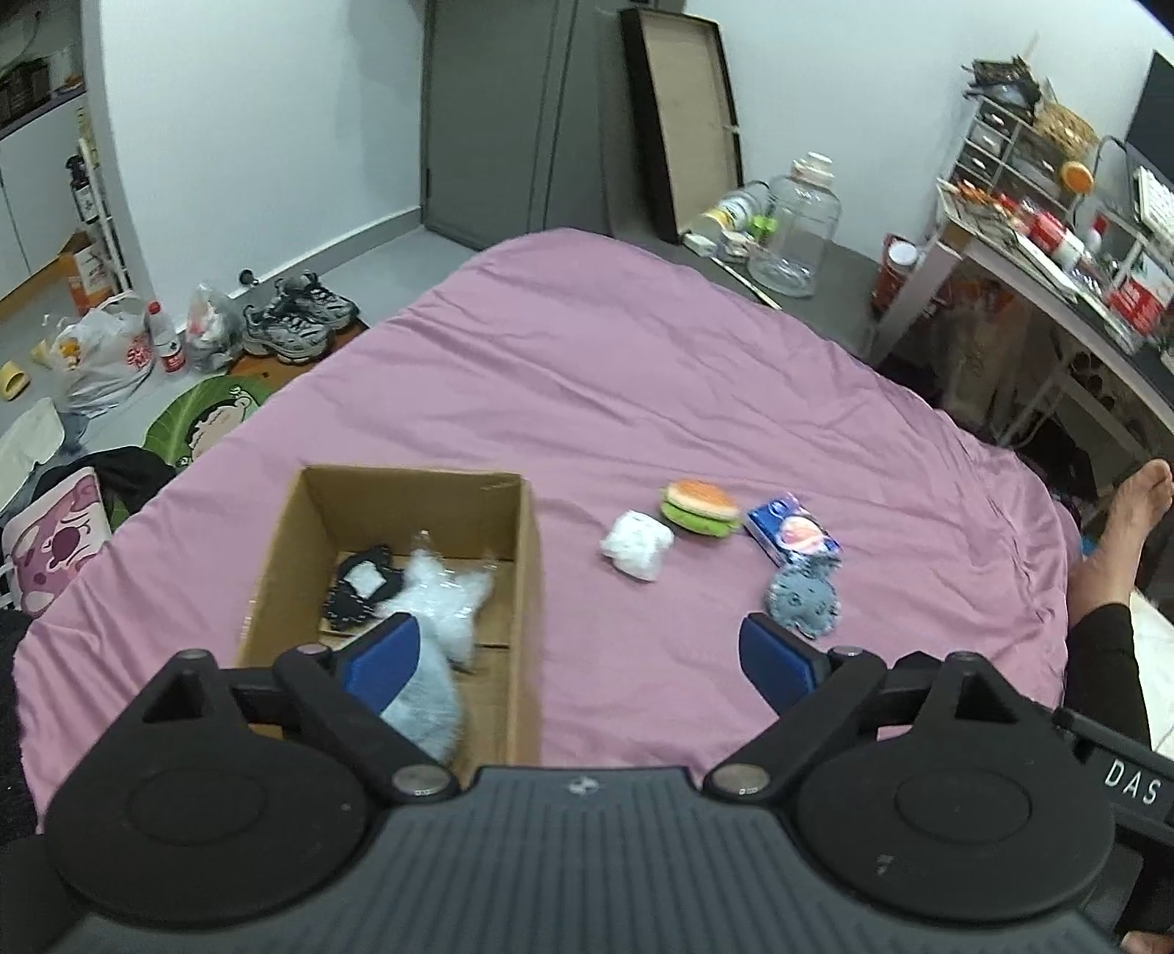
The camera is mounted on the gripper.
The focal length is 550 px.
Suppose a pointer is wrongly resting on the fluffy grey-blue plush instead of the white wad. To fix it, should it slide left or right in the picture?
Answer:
right
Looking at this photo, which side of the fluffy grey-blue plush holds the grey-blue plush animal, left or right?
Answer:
right
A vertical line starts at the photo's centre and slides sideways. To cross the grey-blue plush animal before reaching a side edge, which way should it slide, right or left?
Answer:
right
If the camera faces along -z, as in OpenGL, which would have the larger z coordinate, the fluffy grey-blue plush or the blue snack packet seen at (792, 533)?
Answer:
the fluffy grey-blue plush
